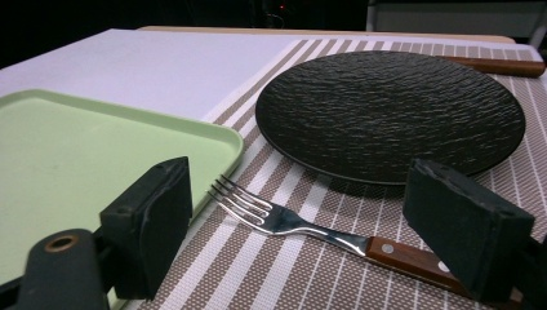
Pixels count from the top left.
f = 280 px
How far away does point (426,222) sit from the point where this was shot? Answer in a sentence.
I'd say 3.3 inches.
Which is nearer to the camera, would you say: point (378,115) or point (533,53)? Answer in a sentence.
Point (378,115) is in front.
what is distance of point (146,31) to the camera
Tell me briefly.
Somewhere near 24.3 inches.
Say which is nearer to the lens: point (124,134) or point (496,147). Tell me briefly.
Point (496,147), it seems.
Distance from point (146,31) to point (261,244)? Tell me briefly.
Around 24.3 inches, point to point.
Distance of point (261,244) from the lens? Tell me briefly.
Approximately 6.7 inches.
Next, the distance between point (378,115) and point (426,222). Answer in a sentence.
They're about 7.1 inches apart.
